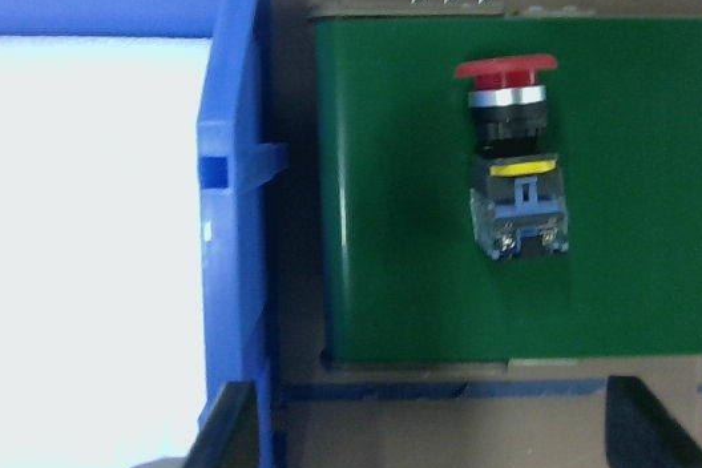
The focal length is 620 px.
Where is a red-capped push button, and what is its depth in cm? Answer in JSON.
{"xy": [507, 72], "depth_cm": 26.5}
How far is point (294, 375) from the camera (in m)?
0.354
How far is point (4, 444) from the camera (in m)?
0.320
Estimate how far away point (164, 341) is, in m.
0.319
